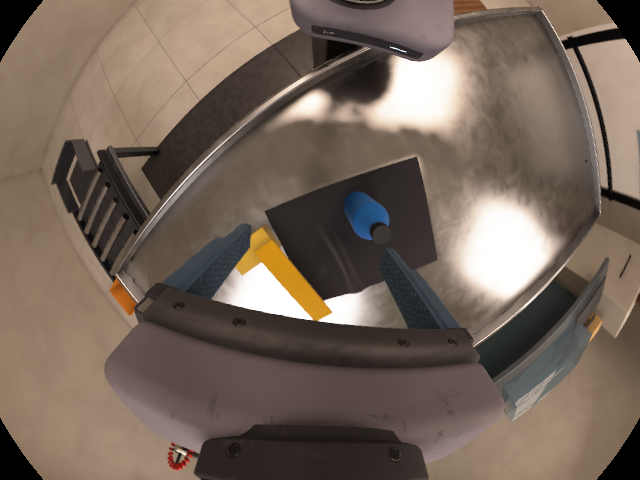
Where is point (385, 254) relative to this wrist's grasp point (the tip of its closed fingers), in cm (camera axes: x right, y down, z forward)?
(6.4, 0.6, -0.6)

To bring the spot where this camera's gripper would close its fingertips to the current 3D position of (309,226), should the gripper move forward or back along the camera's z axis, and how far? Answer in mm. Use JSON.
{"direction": "forward", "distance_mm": 327}

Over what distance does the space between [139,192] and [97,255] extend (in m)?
0.64

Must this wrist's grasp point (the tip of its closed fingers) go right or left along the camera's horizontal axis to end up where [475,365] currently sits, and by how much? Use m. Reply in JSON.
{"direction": "right", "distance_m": 0.060}

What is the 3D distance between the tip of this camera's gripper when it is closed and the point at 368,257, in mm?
382

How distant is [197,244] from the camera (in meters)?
0.55

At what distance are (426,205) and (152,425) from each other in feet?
1.96

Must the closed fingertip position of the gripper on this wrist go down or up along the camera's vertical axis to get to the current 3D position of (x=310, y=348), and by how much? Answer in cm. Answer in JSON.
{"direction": "down", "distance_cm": 2.6}

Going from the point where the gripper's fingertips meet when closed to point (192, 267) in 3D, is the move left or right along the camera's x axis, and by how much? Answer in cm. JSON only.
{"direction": "left", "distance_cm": 6.9}

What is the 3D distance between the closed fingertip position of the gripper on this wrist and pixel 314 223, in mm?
327

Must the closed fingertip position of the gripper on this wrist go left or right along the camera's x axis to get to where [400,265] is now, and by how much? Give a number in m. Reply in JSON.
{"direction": "right", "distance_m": 0.068}

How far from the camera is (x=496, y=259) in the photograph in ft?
1.89

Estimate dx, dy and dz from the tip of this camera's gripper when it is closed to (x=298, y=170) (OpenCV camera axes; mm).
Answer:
(-47, -168, 282)

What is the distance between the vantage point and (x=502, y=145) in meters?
0.45

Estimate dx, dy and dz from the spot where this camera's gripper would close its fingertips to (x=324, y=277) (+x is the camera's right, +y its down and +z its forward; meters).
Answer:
(0.015, 0.093, 0.376)

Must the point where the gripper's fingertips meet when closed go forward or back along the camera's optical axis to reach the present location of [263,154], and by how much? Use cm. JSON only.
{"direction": "forward", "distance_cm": 26.7}

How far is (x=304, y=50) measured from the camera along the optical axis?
1.01 m

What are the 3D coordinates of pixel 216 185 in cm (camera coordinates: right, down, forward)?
(-25.8, -13.6, 49.8)

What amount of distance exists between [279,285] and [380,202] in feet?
1.14

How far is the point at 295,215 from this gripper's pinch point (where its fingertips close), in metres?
0.33
